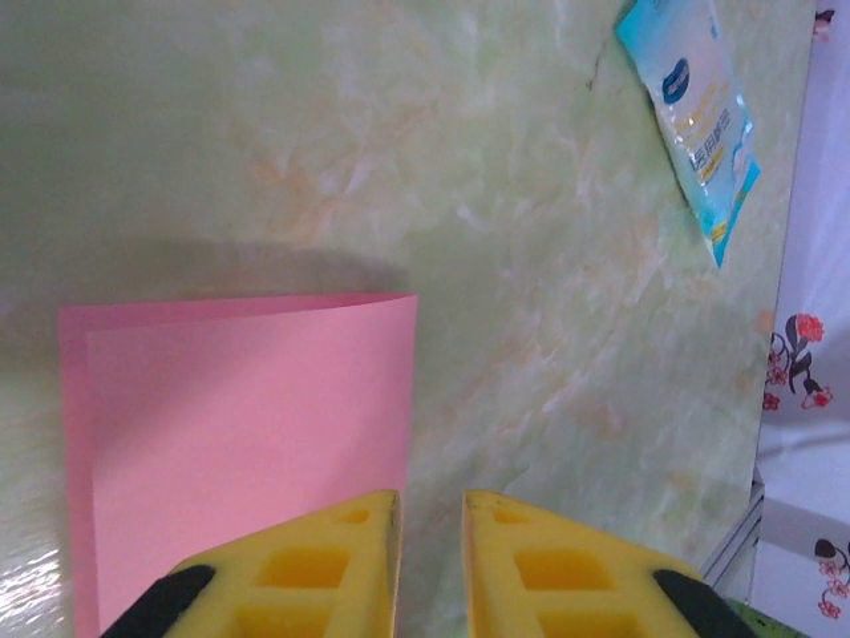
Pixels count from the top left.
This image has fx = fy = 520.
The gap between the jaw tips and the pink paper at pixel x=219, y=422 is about 66 millimeters.
